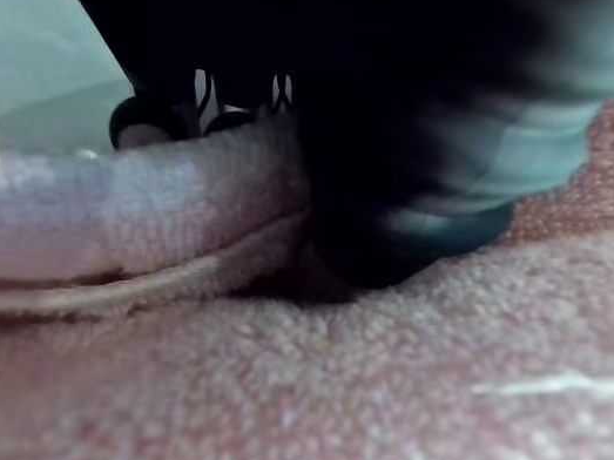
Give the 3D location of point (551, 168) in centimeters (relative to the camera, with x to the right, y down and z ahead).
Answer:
(4.0, -1.0, 5.6)

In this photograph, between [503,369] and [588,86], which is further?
[503,369]

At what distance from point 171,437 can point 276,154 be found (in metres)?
0.057

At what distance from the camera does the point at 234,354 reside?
0.073 meters

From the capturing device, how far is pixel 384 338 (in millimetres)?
72

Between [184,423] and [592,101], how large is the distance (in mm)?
79

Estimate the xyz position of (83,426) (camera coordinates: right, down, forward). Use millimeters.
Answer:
(-38, 34, 62)

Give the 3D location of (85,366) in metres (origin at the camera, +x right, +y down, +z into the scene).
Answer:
(-0.045, 0.028, 0.074)

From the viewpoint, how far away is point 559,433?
2.06 inches

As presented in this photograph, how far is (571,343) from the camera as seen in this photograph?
0.066m

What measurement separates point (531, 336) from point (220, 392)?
6.2cm

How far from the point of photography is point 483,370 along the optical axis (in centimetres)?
6.4

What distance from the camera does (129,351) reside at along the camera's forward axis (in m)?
0.076

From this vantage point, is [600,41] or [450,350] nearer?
[600,41]

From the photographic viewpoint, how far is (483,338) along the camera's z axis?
0.229 ft

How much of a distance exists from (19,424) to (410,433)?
0.067m

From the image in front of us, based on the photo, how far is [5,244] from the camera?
3.08 inches

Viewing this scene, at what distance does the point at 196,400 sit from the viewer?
2.53 inches

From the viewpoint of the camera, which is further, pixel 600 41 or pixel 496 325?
pixel 496 325

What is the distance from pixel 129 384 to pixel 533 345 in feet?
0.258

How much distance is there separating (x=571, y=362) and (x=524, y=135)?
0.044 meters
